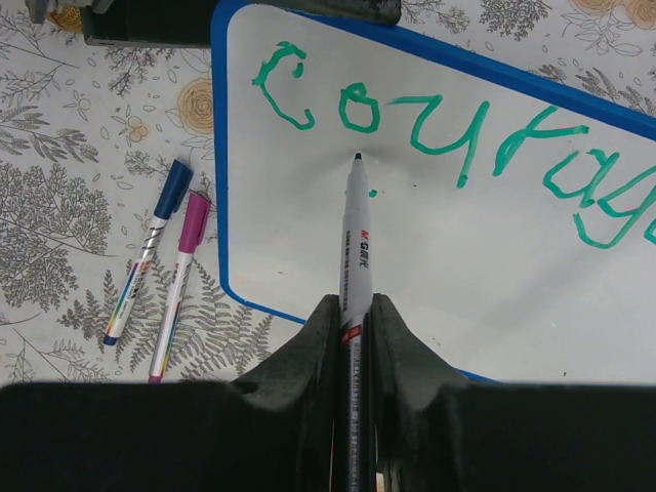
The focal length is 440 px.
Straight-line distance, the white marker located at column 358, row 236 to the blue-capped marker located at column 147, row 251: 0.22 m.
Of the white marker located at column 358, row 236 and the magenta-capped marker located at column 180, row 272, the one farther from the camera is the magenta-capped marker.
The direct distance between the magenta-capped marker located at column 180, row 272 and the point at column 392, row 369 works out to 0.26 m.
